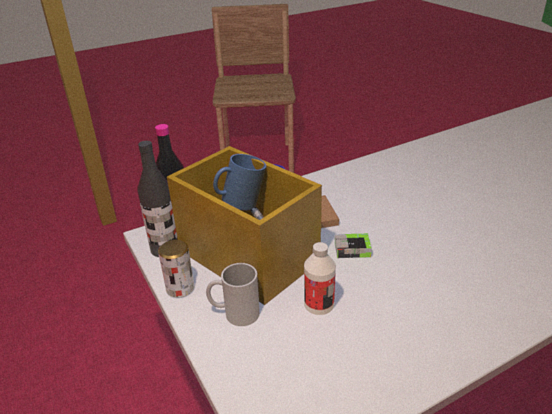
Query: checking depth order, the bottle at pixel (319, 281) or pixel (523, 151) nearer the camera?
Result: the bottle at pixel (319, 281)
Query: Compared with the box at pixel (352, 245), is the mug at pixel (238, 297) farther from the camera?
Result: no
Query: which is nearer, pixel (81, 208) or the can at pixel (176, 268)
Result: the can at pixel (176, 268)
